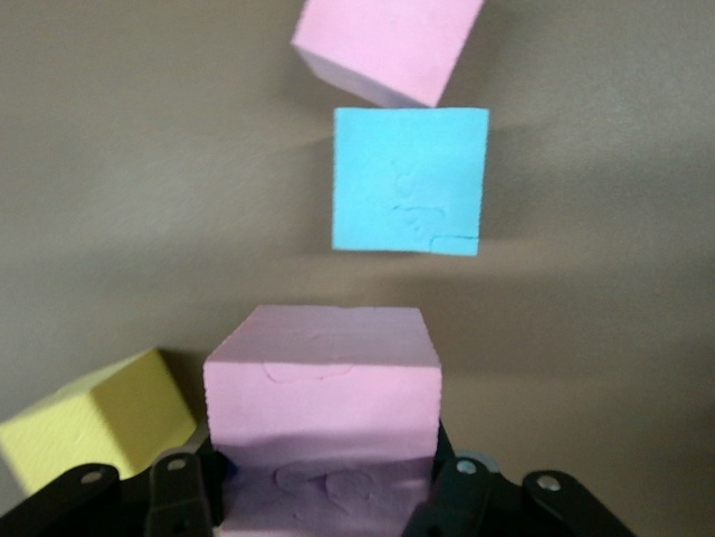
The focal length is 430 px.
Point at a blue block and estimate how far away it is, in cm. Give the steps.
Location: (408, 165)
Edge pixels: (335, 178), (482, 182)
Size in the image = sqrt((482 - 335)^2 + (182 - 178)^2) = 147 px
Physical size ≈ 6.0 cm
Distance from the camera = focal length * physical size / size in the image = 430 * 6.0 / 147 = 17.6 cm
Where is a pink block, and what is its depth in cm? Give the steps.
Location: (385, 50)
Edge pixels: (301, 53), (458, 53)
Size in the image = 458 - 301 = 157 px
Physical size ≈ 6.4 cm
Distance from the camera = focal length * physical size / size in the image = 430 * 6.4 / 157 = 17.5 cm
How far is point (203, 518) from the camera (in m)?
0.085
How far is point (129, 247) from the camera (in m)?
0.258
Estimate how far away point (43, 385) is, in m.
0.282
